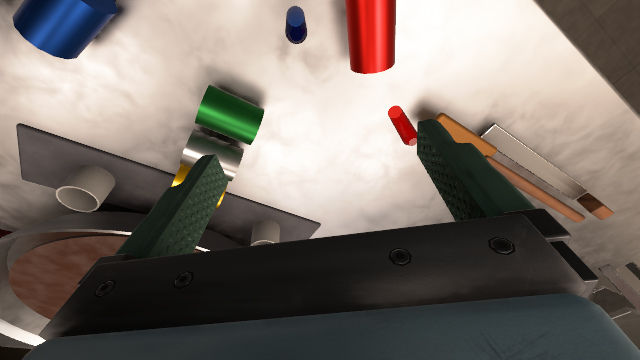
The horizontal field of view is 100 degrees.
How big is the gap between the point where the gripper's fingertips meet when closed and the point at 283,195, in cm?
47.1

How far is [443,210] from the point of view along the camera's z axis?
69.3 cm

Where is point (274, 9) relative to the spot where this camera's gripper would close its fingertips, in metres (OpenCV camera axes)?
(-0.061, -0.223, 0.225)

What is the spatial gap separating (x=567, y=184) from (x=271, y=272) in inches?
32.41

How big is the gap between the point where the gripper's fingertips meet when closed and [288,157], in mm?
399

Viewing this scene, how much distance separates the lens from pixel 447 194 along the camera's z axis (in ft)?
0.36

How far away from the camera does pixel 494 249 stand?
5.6 centimetres

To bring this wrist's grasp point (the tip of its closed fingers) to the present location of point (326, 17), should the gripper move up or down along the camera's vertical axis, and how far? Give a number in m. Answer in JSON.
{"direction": "up", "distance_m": 0.218}

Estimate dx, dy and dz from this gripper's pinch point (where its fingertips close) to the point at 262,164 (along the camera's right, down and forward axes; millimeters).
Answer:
(-115, -17, 400)

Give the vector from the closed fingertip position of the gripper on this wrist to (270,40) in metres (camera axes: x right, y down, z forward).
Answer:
(-0.071, -0.192, 0.250)

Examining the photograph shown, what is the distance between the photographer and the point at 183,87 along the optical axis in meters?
0.44

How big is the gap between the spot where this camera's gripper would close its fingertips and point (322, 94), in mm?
338

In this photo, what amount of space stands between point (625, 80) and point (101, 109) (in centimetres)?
236.4

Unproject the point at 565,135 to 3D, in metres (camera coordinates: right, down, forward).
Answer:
(0.511, -0.093, 0.563)

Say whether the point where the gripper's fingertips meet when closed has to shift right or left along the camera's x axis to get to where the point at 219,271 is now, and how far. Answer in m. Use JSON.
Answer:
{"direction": "left", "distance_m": 0.022}

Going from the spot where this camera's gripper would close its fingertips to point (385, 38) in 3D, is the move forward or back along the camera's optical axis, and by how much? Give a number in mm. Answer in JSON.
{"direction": "forward", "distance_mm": 202}

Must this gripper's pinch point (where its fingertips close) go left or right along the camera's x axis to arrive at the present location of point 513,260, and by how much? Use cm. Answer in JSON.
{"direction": "right", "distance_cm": 4.0}

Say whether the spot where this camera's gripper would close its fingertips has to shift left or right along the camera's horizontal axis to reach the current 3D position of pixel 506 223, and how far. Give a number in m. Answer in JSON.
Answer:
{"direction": "right", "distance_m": 0.044}

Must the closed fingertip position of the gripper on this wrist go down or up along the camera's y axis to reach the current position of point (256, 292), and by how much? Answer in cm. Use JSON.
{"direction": "down", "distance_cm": 3.9}

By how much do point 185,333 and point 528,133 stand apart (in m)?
0.69
